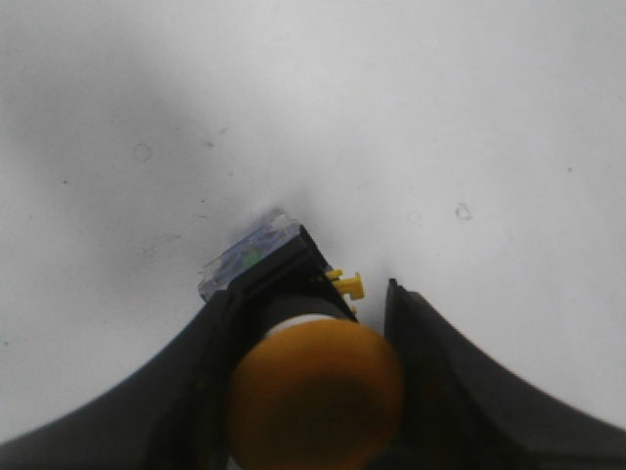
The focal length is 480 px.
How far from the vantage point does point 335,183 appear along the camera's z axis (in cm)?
17.6

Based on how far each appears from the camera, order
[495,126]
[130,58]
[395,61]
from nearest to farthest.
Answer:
[130,58] < [395,61] < [495,126]

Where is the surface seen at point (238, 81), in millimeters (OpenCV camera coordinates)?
(-24, -42, 153)

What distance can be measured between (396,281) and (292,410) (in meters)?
0.103

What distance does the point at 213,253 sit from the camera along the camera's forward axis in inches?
6.56

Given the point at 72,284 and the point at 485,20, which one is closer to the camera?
the point at 72,284

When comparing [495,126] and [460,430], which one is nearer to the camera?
[460,430]

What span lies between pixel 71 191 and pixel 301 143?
7.4cm

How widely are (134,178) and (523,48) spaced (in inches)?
5.99

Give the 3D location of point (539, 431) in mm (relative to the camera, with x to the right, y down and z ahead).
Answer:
(31, 30, 66)

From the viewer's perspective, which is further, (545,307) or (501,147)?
(545,307)

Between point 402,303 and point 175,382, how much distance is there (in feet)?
0.199

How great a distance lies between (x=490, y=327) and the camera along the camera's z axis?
8.89 inches

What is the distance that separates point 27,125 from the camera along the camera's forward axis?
13.6 cm

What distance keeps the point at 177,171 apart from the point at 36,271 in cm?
5.2

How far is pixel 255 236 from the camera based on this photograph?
16.1cm

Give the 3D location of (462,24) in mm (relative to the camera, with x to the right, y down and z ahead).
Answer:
(54, -68, 175)

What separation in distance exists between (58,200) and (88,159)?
1.5 cm

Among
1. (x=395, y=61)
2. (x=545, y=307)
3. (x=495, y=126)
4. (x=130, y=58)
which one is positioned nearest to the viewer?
(x=130, y=58)

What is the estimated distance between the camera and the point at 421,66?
174mm

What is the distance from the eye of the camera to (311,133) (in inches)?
6.56

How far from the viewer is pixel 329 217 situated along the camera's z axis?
0.179 m

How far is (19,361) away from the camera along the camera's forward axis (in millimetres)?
154
